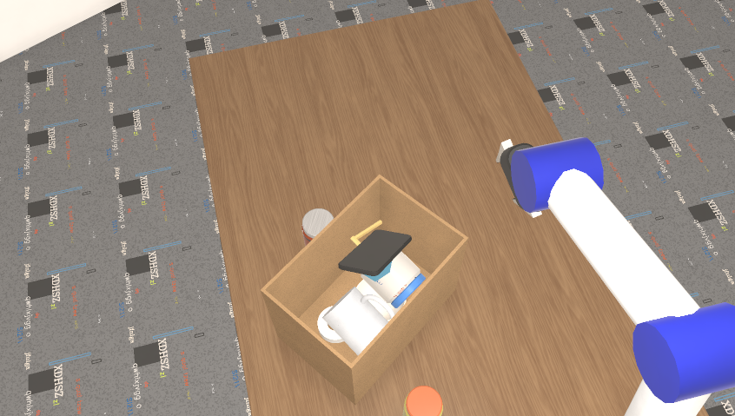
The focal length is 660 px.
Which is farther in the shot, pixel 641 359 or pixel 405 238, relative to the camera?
pixel 405 238

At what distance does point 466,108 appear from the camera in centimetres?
154.3

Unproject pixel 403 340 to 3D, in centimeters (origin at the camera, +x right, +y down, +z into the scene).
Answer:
(6.5, 24.0, 119.1)

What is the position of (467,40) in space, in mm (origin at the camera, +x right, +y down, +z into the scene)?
(254, -424, 1657)

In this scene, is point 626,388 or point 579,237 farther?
point 626,388

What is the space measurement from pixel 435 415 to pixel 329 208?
0.525m

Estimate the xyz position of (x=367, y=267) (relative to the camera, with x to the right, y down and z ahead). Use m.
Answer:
(-0.001, 0.097, 1.063)

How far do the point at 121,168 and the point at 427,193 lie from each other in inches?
59.17

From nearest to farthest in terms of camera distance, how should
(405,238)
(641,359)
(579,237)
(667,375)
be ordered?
(667,375) → (641,359) → (579,237) → (405,238)

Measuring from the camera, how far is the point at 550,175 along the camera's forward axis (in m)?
0.809

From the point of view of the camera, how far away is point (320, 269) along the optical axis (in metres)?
1.215

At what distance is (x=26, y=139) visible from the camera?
2556 millimetres

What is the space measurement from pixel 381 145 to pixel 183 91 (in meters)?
1.455

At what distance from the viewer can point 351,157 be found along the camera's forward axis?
58.08 inches

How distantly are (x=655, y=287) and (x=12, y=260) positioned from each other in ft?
7.292

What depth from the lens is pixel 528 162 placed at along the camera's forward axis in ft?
2.669

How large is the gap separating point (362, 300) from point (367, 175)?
362mm

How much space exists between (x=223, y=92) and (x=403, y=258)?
26.14 inches

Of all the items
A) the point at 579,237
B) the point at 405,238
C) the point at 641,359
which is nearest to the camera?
the point at 641,359

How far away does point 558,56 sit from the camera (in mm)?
2747

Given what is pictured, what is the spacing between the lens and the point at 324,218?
1261 millimetres

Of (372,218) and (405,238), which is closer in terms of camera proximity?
(405,238)

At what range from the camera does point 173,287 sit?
87.67 inches
